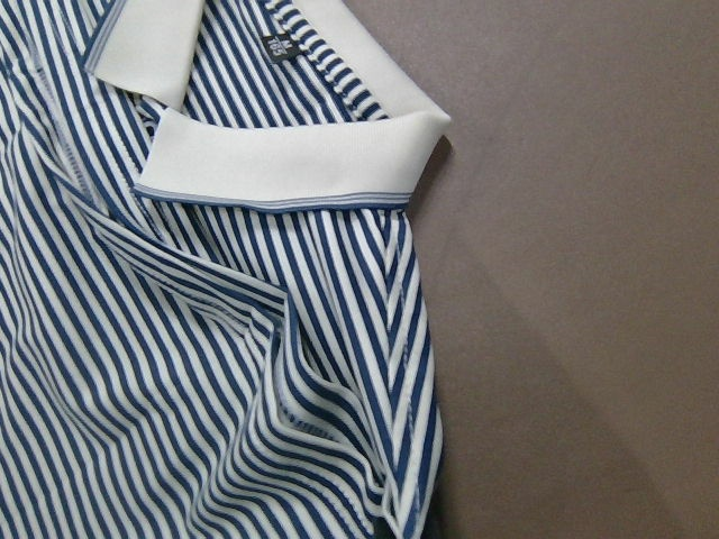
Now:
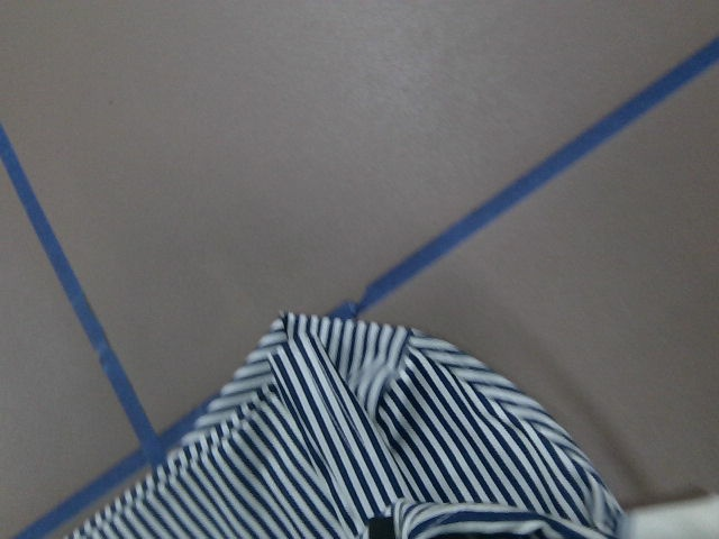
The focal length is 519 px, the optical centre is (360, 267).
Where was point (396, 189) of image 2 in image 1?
out of view
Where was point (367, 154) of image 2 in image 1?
out of view
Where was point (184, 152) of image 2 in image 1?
out of view
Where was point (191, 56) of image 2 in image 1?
out of view
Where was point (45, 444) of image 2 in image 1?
out of view
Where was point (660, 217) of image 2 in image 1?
out of view
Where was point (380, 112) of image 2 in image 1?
out of view
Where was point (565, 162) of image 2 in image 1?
out of view
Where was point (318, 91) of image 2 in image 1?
out of view
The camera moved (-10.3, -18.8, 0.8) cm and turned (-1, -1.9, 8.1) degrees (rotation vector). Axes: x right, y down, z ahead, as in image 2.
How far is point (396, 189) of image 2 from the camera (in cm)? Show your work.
Same point in image 1: out of view, so can't triangulate
Estimated depth ≈ 26.5 cm
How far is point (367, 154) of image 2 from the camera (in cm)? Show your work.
Same point in image 1: out of view, so can't triangulate
Estimated depth ≈ 27.2 cm
